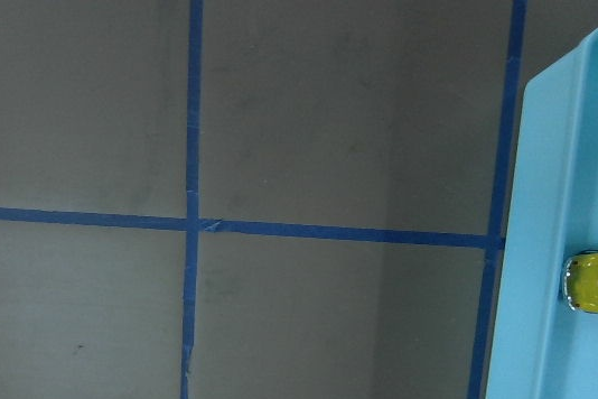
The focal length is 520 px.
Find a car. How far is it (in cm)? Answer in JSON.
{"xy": [590, 269], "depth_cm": 38.0}
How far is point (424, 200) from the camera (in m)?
0.404
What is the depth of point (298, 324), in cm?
42.8
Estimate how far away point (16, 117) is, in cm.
41.4
